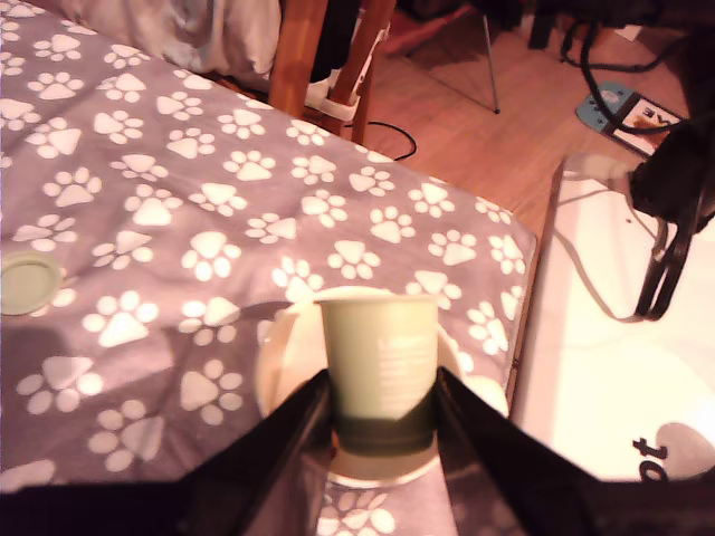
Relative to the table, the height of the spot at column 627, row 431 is 0.016 meters.
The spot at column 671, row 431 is 0.018 meters above the table.
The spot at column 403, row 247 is 0.000 meters above the table.
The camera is 0.248 meters above the table.
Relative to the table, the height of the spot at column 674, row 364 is 0.017 meters.
